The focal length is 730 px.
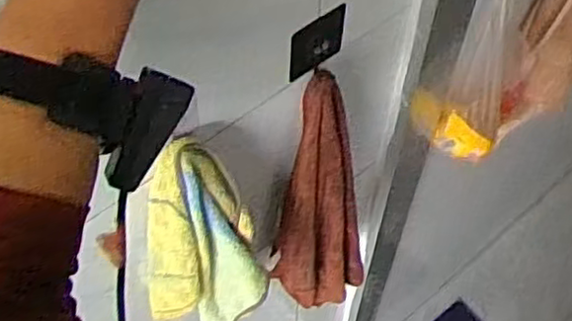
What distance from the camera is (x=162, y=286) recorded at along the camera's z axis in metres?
0.745

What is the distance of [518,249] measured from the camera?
2.294 meters

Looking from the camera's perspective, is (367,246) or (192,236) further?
(367,246)

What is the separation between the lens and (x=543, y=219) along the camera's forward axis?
2357 millimetres

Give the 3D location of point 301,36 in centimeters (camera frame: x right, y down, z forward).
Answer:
(1.4, -11.4, 66.7)

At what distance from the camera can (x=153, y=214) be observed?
670 millimetres

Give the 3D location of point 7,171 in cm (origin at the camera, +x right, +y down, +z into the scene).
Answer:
(-13.8, 0.5, 35.9)

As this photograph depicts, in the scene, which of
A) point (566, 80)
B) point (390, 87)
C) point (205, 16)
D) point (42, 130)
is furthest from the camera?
point (566, 80)

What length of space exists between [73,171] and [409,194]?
2.739 feet

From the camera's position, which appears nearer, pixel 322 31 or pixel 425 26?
pixel 322 31

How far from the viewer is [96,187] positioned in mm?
405

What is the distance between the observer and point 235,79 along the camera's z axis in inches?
25.31

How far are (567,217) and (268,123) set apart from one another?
198.0 centimetres

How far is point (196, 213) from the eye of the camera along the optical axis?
0.676m

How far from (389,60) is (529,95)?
33.6 cm

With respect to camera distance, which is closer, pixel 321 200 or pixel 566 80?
pixel 321 200

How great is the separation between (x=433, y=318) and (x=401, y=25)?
1.564 meters

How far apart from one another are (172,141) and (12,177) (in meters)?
0.275

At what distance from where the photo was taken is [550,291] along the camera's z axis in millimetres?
2382

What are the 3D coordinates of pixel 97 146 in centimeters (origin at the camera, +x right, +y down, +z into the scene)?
(-10.2, -0.7, 39.5)

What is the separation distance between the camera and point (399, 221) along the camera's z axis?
4.138 feet

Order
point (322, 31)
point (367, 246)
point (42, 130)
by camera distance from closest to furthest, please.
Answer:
point (42, 130)
point (322, 31)
point (367, 246)

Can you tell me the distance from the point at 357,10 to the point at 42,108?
15.94 inches
